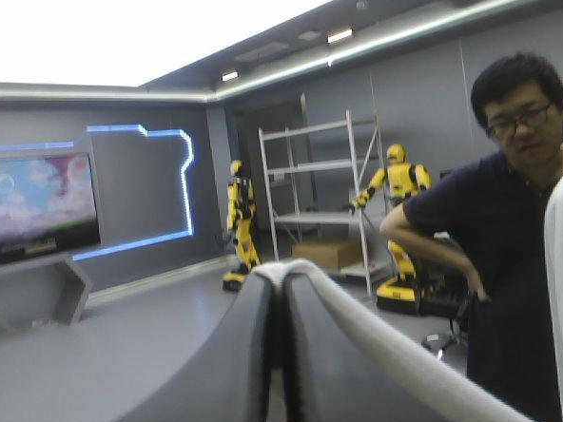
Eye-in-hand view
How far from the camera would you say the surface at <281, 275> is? 0.4 feet
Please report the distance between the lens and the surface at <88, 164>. 11.7 feet
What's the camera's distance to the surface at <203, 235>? 14.6 feet
